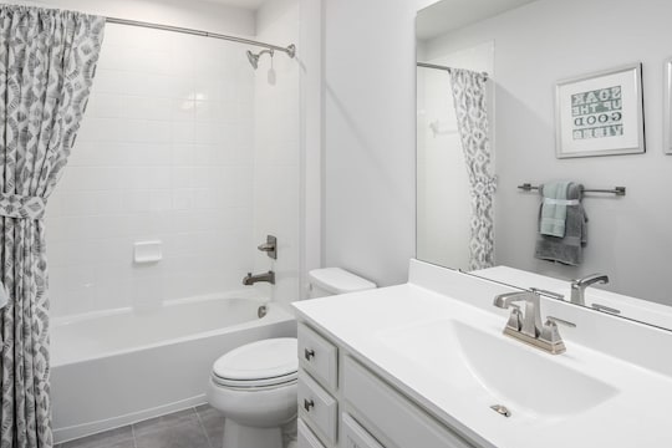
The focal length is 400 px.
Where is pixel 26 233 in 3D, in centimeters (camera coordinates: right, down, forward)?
(-135, 4, 169)

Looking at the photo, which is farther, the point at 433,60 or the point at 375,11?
the point at 375,11

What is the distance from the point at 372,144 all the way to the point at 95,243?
1928 millimetres

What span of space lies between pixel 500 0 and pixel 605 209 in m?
0.76

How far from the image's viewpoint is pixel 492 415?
0.76m

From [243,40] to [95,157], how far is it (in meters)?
1.21

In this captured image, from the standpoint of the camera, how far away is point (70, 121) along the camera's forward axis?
1.80 m

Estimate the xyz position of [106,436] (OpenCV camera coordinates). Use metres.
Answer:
(-1.14, 1.05, 1.94)

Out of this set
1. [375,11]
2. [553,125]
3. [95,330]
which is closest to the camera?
[553,125]

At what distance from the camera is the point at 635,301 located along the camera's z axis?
1.05 m

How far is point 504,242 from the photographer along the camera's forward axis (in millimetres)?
1371

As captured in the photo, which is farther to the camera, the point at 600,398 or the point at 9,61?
the point at 9,61

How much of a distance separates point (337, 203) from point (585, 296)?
1362 mm

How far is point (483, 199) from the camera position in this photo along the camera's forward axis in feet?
4.75

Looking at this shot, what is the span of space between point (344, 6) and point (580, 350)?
1.90 metres

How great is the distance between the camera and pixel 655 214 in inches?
39.9

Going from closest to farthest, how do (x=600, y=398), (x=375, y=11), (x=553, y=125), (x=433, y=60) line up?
(x=600, y=398)
(x=553, y=125)
(x=433, y=60)
(x=375, y=11)

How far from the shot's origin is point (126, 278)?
8.81 feet

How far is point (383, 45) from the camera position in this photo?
185cm

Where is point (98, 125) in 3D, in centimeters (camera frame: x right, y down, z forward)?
(-154, -64, 254)

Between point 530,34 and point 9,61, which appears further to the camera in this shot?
point 9,61

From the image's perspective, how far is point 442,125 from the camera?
62.7 inches

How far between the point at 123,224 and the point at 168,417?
50.6 inches
